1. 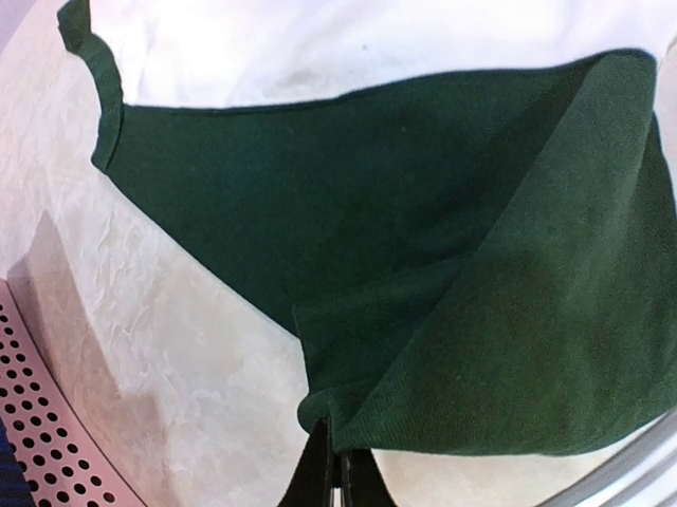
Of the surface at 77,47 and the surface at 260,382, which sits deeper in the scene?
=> the surface at 77,47
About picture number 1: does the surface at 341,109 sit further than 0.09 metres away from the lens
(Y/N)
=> Y
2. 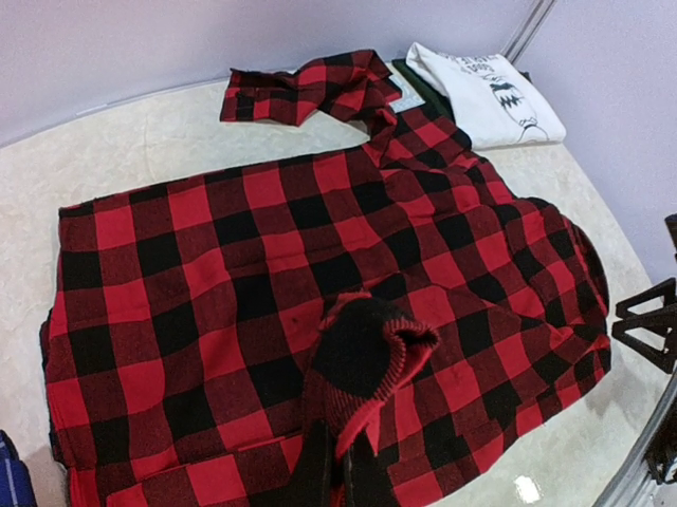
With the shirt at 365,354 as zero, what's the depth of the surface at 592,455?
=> 0.220 metres
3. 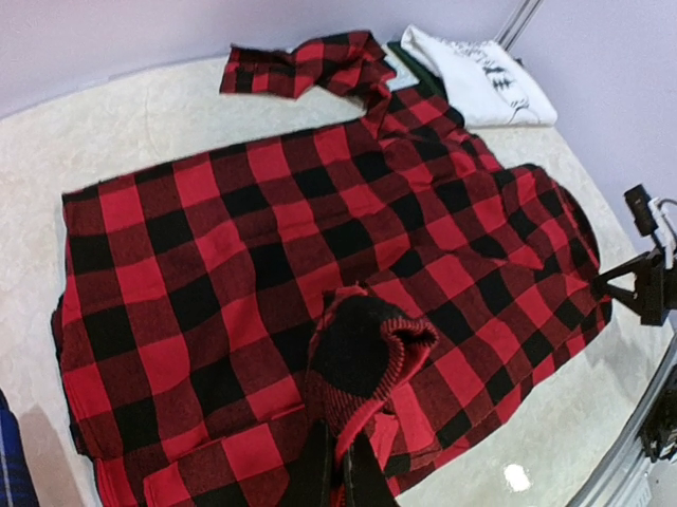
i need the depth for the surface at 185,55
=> 0.421 metres
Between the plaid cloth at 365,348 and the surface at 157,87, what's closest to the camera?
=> the plaid cloth at 365,348
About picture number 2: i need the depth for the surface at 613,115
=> 0.508 metres
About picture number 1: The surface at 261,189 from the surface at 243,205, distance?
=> 0.012 metres
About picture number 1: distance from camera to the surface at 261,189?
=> 0.171 metres
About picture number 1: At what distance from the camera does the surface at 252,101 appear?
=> 0.174 metres
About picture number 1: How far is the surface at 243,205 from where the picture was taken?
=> 0.173 metres
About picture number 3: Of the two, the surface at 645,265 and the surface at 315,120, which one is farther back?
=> the surface at 315,120
